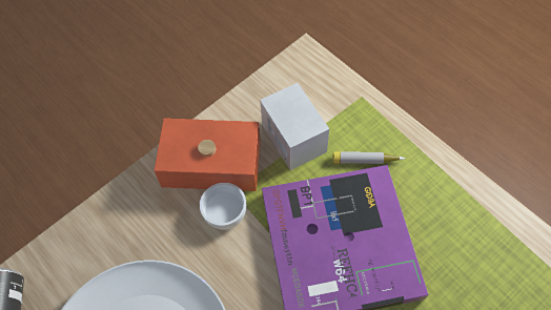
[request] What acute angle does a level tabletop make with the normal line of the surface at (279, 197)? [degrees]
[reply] 90 deg
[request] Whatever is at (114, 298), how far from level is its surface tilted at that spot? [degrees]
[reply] 16 deg
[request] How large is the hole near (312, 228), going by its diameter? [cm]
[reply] 1.6cm
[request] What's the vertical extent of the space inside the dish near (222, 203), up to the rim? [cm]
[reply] 2.1cm
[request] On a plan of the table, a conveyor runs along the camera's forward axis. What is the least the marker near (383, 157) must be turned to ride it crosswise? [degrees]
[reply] 2 deg
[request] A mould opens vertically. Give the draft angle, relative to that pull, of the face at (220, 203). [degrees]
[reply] 90 deg
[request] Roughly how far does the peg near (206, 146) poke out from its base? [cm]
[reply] 0.9cm
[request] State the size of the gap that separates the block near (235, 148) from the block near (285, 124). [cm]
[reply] 1.5cm
